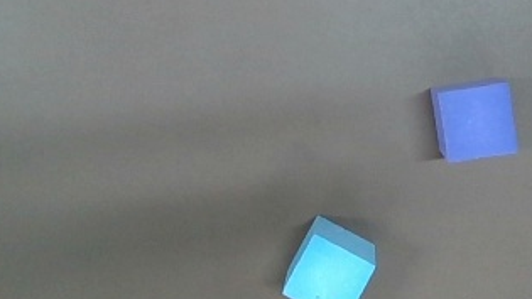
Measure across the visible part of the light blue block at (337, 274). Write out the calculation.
True size ≈ 6.3 cm
Edge pixels: (298, 253), (364, 288)
Size in pixels = √((364 - 298)² + (288 - 253)²) = 75 px
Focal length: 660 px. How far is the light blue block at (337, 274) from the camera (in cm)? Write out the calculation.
Distance = focal length × true size / size in pixels = 660 × 6.3 / 75 = 55.4 cm
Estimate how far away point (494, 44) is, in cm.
59.7
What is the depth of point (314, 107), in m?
0.600
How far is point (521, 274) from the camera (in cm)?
61.2
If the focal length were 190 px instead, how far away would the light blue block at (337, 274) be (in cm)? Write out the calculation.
Distance = focal length × true size / size in pixels = 190 × 6.3 / 75 = 16.0 cm
